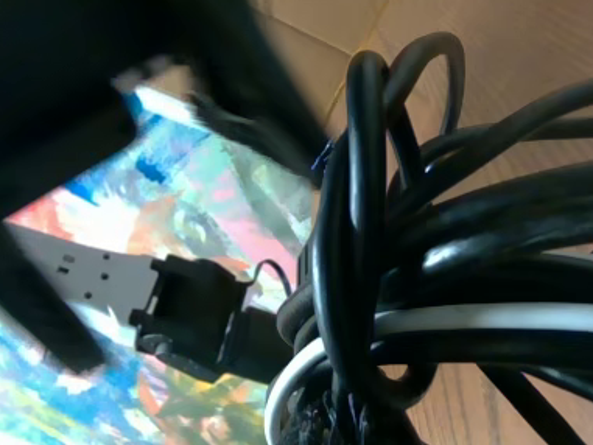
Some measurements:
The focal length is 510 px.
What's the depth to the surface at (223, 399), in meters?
1.392 m
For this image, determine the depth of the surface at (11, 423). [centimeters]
139.4 cm
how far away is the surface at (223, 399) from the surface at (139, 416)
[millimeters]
235 mm
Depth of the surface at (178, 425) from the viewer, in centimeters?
142.8 cm
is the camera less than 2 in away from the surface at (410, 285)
no
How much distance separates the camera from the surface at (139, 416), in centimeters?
140.3 cm
